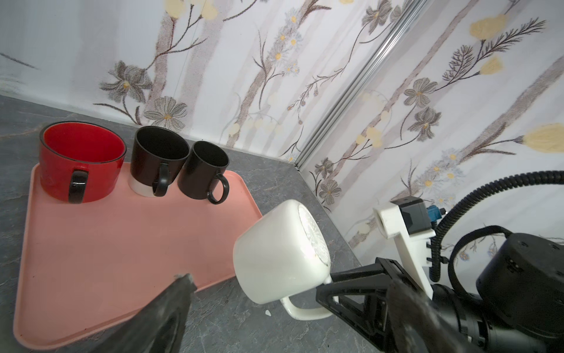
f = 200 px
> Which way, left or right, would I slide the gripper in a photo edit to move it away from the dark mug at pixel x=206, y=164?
Right
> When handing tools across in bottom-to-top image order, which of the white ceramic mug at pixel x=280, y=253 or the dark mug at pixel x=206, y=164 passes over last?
The dark mug
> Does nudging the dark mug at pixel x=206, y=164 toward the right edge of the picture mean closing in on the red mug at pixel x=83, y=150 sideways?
No
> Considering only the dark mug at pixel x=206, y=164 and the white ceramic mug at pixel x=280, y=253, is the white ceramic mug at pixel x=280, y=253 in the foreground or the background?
The foreground
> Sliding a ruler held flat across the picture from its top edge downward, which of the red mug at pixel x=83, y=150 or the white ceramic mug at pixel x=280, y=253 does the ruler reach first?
The red mug
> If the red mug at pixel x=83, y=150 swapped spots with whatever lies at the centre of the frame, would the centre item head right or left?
Left
